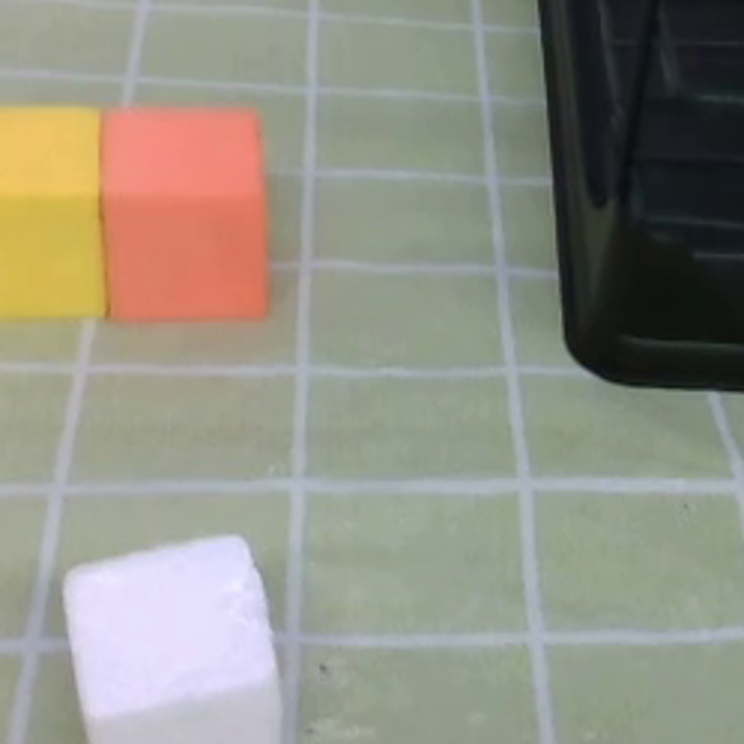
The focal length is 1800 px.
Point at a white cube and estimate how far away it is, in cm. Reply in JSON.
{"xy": [174, 667], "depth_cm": 34.1}
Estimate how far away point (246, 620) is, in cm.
34.9
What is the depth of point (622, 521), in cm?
42.3
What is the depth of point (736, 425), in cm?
45.6
